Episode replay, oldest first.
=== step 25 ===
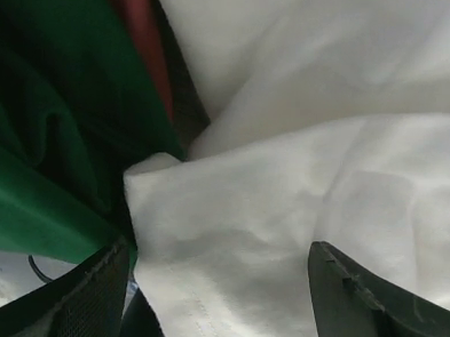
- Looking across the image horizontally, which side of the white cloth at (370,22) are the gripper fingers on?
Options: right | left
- left
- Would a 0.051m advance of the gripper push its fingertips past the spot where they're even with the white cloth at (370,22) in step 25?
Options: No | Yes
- Yes
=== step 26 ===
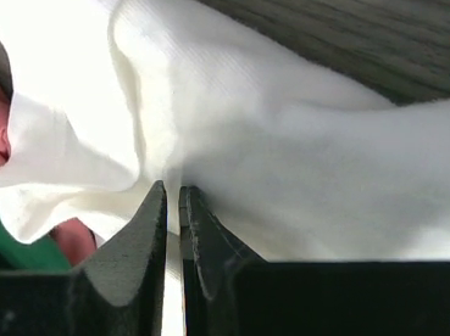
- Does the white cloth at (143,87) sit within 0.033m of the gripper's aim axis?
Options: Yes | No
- No
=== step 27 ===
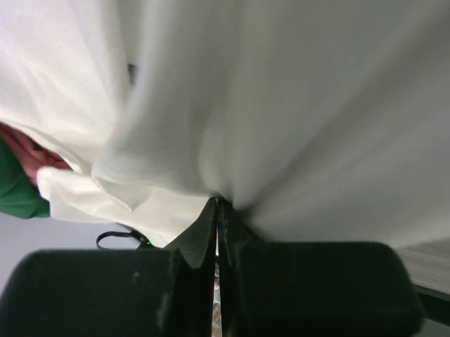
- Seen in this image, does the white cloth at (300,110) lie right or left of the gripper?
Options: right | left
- right
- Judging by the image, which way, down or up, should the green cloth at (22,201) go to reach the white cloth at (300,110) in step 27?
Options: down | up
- up
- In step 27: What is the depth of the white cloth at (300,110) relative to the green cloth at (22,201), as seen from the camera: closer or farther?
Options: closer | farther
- closer
